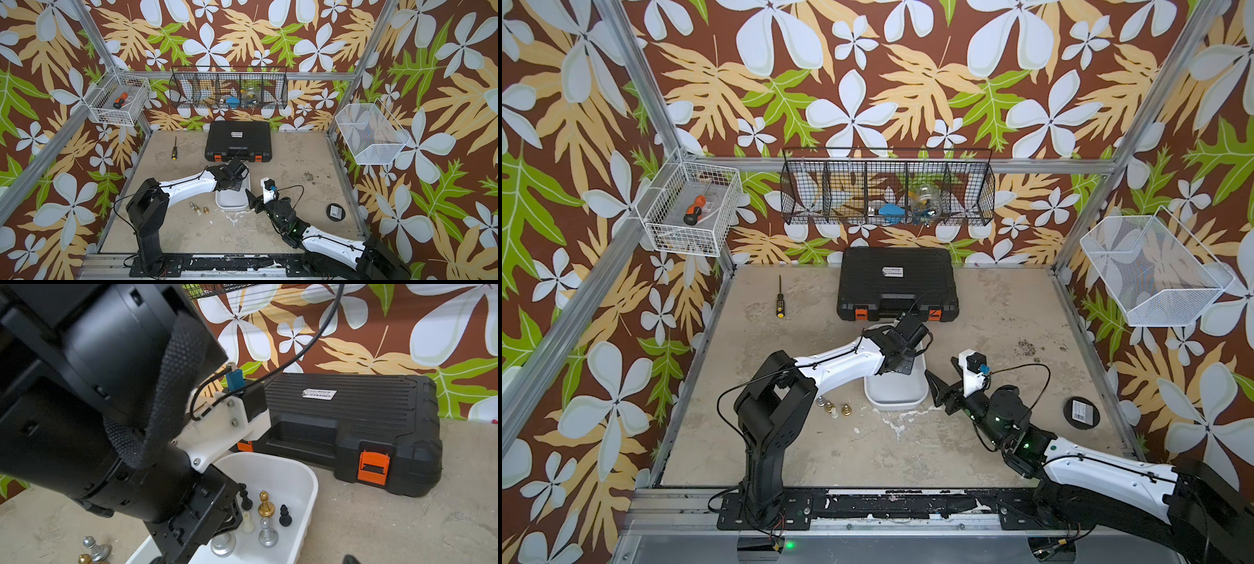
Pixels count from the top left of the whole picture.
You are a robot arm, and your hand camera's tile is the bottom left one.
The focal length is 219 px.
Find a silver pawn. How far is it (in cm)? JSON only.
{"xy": [95, 550], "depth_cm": 31.2}
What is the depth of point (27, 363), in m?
0.089
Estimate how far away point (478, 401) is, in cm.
43.8
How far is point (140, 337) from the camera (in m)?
0.085
